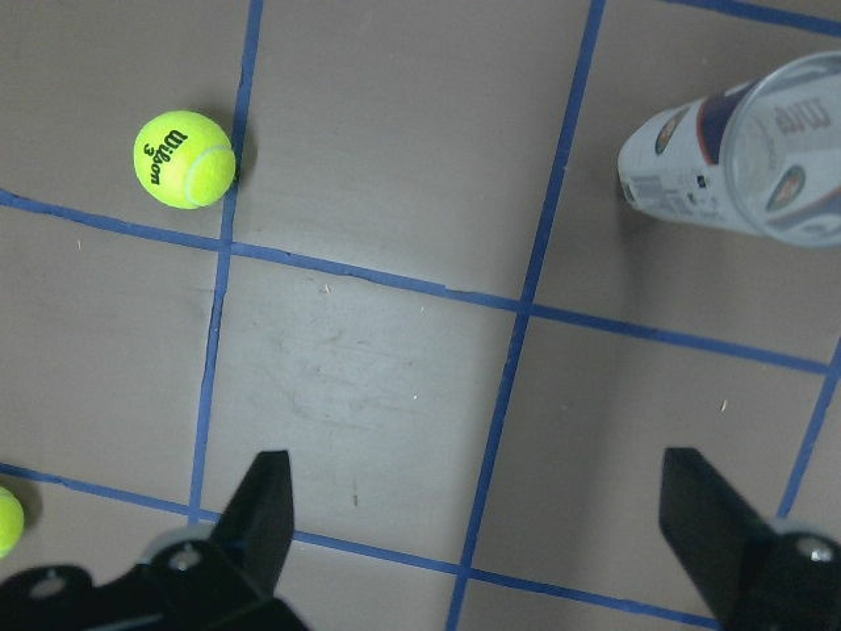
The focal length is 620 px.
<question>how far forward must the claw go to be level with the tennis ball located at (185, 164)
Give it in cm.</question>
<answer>Around 26.2 cm to go.</answer>
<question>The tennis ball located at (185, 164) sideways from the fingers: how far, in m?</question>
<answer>That's 0.178 m to the left.</answer>
